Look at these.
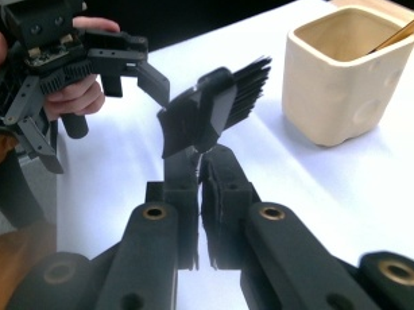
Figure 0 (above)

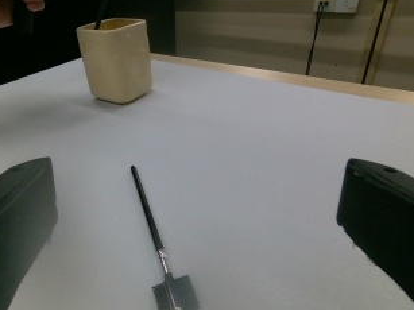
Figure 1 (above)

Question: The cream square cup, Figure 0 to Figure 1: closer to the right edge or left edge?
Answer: left edge

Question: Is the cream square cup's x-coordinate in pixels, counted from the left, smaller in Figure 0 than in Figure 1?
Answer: no

